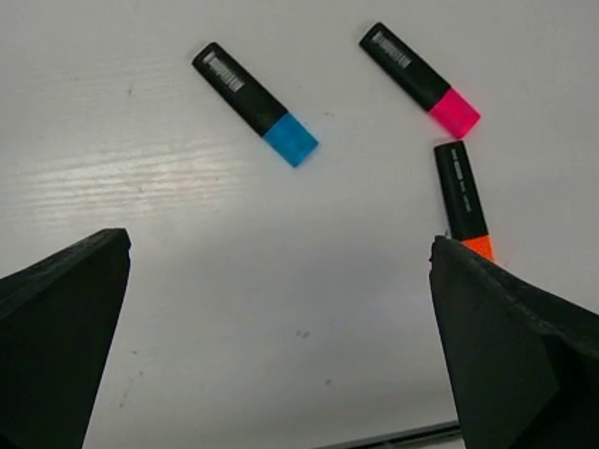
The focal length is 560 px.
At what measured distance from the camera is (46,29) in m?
0.374

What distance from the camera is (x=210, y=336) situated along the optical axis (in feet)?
1.302

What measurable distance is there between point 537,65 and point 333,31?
164 mm

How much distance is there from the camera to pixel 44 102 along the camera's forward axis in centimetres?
37.5

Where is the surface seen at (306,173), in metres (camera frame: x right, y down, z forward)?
(0.005, -0.037, 0.403)

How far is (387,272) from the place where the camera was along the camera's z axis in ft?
1.359

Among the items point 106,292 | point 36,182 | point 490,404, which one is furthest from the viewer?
point 36,182

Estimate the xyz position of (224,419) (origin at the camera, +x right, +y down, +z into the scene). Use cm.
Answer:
(-5.3, 13.7, 40.1)

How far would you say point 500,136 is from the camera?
0.424 meters

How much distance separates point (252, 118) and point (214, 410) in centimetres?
20.6

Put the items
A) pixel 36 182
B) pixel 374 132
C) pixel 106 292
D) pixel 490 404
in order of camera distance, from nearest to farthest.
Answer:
pixel 490 404
pixel 106 292
pixel 36 182
pixel 374 132

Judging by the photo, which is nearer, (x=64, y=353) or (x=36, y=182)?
(x=64, y=353)

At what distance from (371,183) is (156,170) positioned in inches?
6.11

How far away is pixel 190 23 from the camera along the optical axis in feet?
1.272

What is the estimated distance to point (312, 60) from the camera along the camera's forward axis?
401 mm

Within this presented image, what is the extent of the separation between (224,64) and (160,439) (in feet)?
0.866

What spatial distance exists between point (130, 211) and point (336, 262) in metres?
0.150

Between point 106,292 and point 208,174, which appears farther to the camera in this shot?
point 208,174

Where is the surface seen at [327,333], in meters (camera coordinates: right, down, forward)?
(0.020, 0.078, 0.409)

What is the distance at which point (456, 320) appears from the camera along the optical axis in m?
0.125

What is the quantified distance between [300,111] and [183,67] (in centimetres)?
8.9

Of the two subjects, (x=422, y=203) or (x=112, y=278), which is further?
(x=422, y=203)

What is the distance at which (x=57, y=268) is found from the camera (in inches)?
4.42
